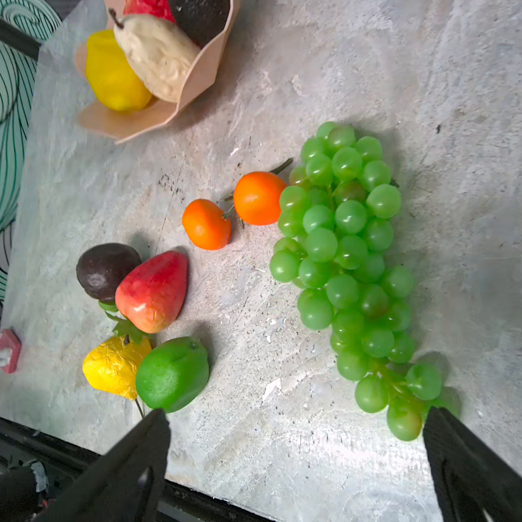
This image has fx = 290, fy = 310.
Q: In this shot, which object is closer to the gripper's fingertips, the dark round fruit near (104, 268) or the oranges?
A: oranges
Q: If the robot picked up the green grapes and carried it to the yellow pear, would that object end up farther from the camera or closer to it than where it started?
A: farther
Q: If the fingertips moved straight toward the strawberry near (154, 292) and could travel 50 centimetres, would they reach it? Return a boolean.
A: True
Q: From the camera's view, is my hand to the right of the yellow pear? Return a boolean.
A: True
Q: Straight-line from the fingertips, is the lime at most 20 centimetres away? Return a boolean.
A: True
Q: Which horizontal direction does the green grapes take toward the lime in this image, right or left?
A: left
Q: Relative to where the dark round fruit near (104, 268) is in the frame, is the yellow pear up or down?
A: down
